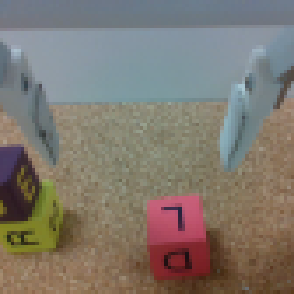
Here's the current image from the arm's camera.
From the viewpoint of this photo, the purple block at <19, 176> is 0.220 m away.
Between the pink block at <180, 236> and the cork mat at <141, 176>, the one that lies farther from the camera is the cork mat.
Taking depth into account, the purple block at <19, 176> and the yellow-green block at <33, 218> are 0.030 m apart.
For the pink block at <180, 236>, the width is 0.031 m.
